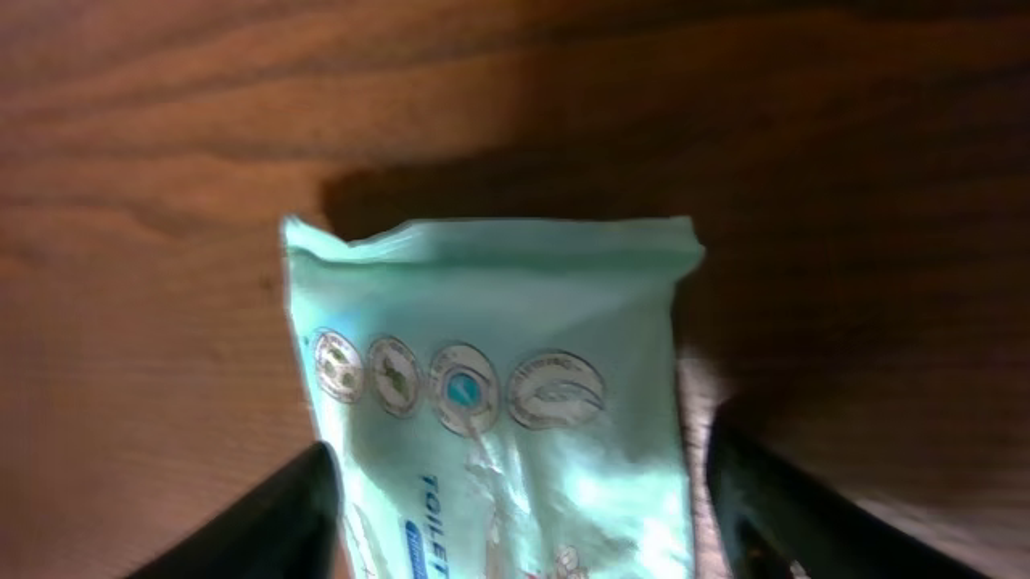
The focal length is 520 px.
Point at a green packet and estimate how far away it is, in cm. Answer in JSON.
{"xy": [485, 328], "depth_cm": 8.9}
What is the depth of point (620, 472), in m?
0.09
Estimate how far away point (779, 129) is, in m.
0.08
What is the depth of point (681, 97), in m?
0.08
